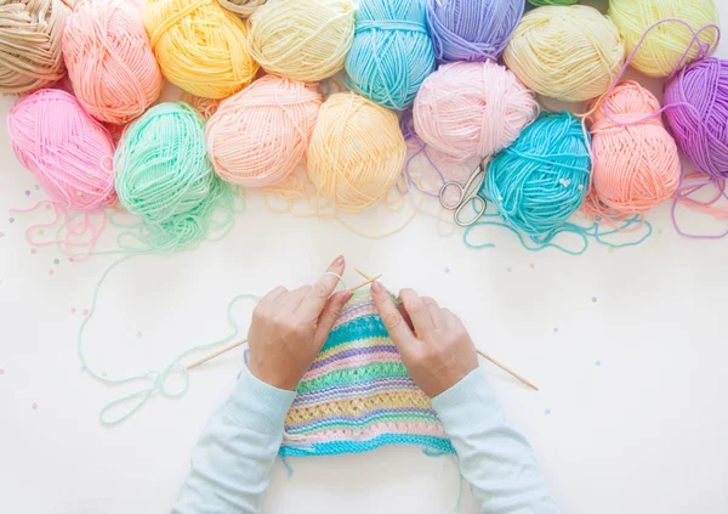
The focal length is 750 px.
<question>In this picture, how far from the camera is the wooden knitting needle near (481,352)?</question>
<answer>Roughly 31.4 in from the viewpoint.</answer>
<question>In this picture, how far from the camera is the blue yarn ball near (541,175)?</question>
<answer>Roughly 29.4 in from the viewpoint.</answer>
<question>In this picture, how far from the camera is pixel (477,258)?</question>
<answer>Roughly 32.0 in from the viewpoint.</answer>
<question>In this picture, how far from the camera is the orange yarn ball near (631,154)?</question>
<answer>Roughly 29.2 in from the viewpoint.</answer>
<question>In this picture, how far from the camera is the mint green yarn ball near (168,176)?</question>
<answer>Roughly 29.4 in from the viewpoint.</answer>
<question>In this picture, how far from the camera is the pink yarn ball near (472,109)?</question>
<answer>Roughly 28.9 in from the viewpoint.</answer>
